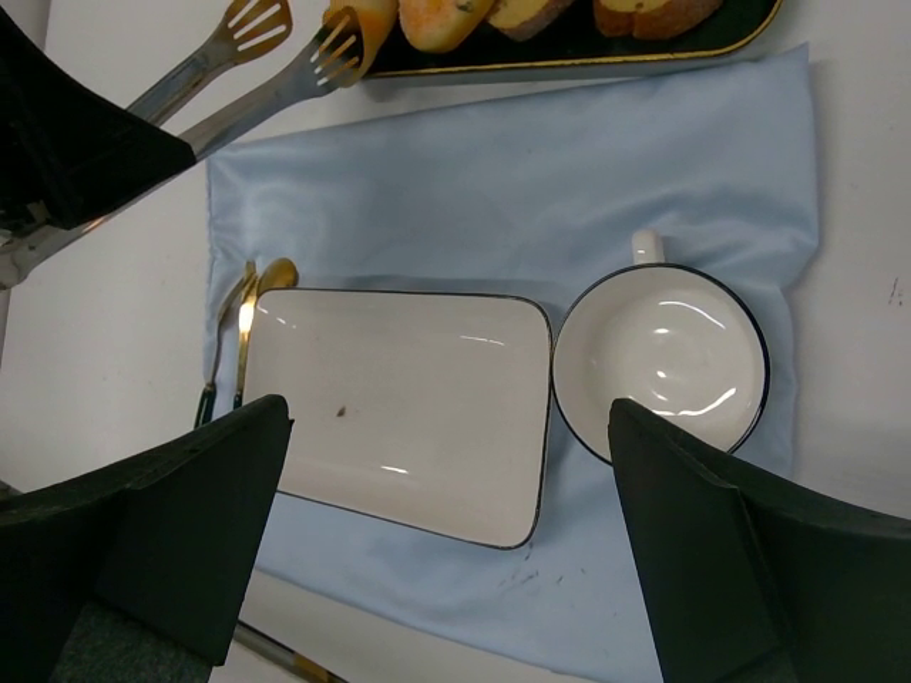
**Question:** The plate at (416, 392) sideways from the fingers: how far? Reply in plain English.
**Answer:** 3.1 cm left, more or less.

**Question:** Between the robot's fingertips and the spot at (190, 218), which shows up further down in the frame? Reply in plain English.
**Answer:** In the frame, the robot's fingertips appear further down.

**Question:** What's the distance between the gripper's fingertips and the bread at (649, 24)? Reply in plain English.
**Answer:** It measures 28.7 cm.

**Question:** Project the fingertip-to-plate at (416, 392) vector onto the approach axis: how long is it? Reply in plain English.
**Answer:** About 13.7 cm, forward only.

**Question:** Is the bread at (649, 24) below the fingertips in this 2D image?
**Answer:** No.

